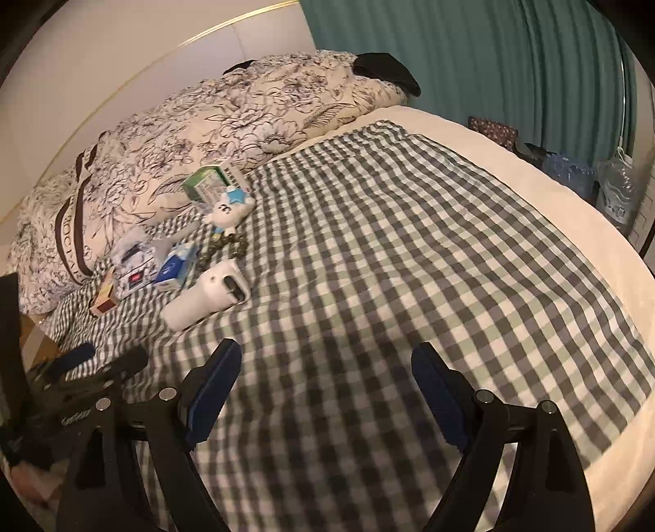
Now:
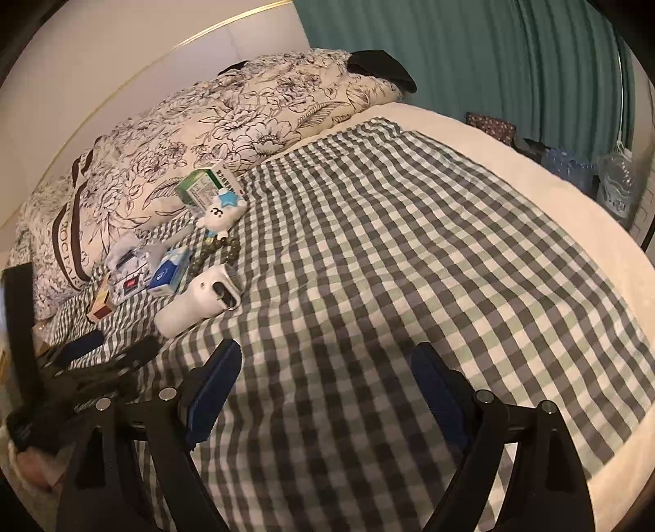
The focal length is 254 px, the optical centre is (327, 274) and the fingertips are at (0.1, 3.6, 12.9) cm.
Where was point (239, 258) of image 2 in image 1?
[247, 254]
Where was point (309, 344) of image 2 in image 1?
[319, 336]
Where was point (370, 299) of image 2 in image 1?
[378, 294]
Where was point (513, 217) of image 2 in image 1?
[514, 219]
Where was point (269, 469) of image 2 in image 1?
[280, 459]
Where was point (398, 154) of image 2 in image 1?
[404, 157]
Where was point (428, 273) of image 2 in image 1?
[433, 270]
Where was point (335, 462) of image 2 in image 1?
[345, 451]
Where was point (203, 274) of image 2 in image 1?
[212, 268]
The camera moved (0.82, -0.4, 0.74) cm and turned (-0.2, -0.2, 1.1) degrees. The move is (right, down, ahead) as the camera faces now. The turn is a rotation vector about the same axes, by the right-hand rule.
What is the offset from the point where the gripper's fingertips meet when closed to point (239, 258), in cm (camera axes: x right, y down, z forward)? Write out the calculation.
In image 1: (247, 254)
Lens distortion: small
Corrected for the turn = (247, 254) rotated by (0.2, 0.2, -1.1) degrees = (248, 255)
Disparity in x = 248 − 239 = 9 px, too small to triangulate
Estimated depth ≈ 27.7 cm
Right of the camera ≈ -10.0 cm
Down from the camera ≈ -1.8 cm
From the fingertips = (right, down, depth) − fingertips = (-10.0, -1.8, 27.7) − (0.1, 3.6, 12.9) = (-10.1, -5.4, 14.8) cm
If I closed now, would that point be between the fingertips? no
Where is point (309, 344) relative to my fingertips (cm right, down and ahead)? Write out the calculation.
In image 1: (319, 336)
Lens distortion: small
Corrected for the turn = (319, 336) rotated by (0.2, 0.2, -1.1) degrees = (321, 335)
Disparity in x = 321 − 309 = 12 px
Pixels from centre = 321 − 327 = -6 px
Depth = (focal length × move right − pixels from centre × move ahead) / disparity = (254 × 0.82 − (-6) × 0.74) / 12 = (208.28 − (-4.44)) / 12 = 212.72 / 12 = 17.7 cm
Right of the camera = (x − centre x) × depth / focal length = (309 − 327) × 17.7 / 254 = -1.3 cm
Down from the camera = (y − centre y) × depth / focal length = (344 − 274) × 17.7 / 254 = 4.9 cm
From the fingertips = (right, down, depth) − fingertips = (-1.3, 4.9, 17.7) − (0.1, 3.6, 12.9) = (-1.4, 1.3, 4.8) cm
If I closed now, would that point be between the fingertips? no
